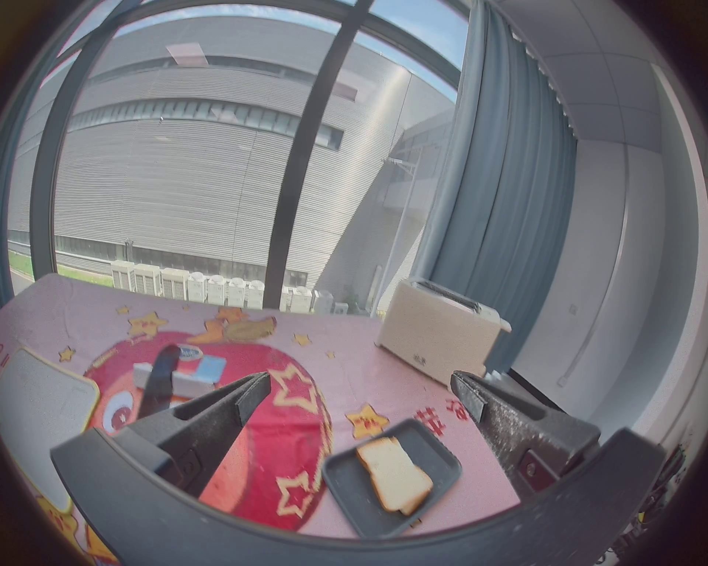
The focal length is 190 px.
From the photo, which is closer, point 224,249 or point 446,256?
point 224,249

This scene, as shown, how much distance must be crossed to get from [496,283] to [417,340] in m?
1.01

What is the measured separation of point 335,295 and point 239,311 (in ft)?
1.71

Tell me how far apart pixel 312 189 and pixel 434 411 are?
0.76m

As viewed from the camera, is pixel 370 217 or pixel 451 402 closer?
pixel 451 402

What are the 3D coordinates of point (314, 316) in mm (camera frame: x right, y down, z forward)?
(-97, 84, 467)

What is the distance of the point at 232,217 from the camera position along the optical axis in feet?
2.07

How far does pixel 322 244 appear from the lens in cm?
77.5

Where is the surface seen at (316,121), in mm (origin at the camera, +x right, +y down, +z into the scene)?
(-131, -558, 541)

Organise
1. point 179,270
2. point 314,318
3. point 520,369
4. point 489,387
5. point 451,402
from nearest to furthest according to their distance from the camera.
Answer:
1. point 489,387
2. point 451,402
3. point 314,318
4. point 179,270
5. point 520,369

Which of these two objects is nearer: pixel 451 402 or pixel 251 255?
pixel 451 402

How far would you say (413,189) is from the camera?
80.3 cm

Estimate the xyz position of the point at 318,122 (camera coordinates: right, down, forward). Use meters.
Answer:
(-0.125, -0.555, 0.544)

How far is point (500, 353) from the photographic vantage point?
1.51 meters

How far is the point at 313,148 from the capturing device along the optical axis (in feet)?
2.03

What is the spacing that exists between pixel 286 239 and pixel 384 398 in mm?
589

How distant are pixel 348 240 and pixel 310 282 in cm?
23.9

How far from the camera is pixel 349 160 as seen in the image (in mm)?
678

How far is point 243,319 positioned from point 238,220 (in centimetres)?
46.2

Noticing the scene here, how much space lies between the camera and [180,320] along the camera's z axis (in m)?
0.29

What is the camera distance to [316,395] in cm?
25.4

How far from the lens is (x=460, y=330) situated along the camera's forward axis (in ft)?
1.06

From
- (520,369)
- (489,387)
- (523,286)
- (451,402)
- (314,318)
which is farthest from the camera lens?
(520,369)
